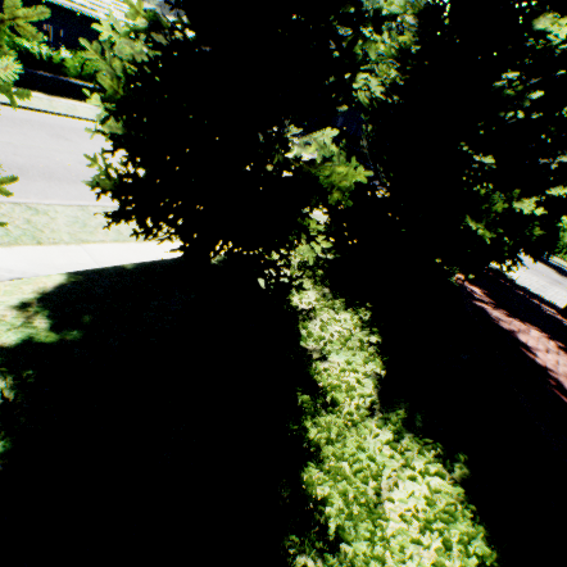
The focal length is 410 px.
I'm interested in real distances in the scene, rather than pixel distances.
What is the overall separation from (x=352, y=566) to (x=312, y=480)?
792mm

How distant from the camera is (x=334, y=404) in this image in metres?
4.85

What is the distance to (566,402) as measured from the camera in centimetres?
616

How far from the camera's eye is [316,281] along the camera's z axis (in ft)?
26.3

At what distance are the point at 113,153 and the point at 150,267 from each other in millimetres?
1712

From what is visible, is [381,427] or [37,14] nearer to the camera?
[37,14]

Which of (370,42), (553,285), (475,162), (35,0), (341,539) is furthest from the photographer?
(553,285)

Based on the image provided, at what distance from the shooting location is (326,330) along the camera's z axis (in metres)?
6.46

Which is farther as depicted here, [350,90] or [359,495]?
[350,90]

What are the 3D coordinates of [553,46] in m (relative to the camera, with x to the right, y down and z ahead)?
(5.19, -4.48, 8.62)

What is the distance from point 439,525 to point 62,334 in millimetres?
4457

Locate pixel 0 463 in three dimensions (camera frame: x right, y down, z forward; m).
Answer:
(-2.26, 1.45, 3.08)

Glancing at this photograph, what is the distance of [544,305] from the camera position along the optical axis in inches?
531

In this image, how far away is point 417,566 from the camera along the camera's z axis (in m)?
3.14

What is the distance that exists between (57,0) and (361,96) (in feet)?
63.2

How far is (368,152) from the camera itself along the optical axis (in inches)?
409

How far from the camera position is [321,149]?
24.5 feet

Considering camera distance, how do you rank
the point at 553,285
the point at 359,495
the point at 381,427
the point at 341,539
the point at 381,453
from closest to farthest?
the point at 341,539 → the point at 359,495 → the point at 381,453 → the point at 381,427 → the point at 553,285

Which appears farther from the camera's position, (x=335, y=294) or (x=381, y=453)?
(x=335, y=294)

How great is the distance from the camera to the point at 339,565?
309 centimetres

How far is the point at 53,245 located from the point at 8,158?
516cm

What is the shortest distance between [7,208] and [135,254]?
2789mm

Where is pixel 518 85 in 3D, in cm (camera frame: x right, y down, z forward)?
(501, -415, 943)
